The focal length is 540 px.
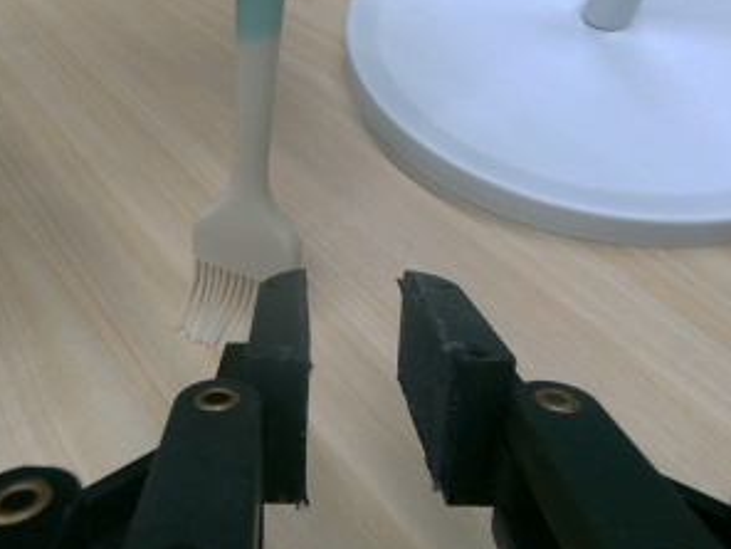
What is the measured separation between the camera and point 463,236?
0.601ft

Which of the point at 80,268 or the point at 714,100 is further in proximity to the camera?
the point at 714,100

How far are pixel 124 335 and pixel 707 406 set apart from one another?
0.169 m

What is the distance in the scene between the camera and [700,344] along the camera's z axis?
163 mm

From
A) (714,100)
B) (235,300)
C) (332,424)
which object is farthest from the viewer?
(714,100)

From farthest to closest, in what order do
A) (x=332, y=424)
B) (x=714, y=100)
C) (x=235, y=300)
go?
(x=714, y=100) > (x=235, y=300) > (x=332, y=424)

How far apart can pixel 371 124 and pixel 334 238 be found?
0.053 m

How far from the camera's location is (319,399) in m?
0.153

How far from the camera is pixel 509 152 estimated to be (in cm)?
18.9

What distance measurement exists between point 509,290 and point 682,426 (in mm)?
57

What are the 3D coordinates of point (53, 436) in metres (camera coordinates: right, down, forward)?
(-0.091, 0.047, 0.146)

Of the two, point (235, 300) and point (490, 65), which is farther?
point (490, 65)

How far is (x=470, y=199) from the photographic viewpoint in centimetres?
18.9

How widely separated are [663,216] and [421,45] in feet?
0.365

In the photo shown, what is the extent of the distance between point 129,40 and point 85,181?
0.288ft

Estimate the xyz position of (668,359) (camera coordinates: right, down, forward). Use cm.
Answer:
(8.5, 2.4, 16.1)

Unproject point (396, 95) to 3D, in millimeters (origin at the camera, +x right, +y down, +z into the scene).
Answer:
(11, -67, 204)

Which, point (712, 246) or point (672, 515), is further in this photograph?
point (712, 246)

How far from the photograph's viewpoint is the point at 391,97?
0.203 m

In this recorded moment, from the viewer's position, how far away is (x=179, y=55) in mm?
237

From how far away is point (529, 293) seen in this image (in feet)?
0.564

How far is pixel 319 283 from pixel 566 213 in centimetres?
8.1

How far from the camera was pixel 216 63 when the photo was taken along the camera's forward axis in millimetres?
233
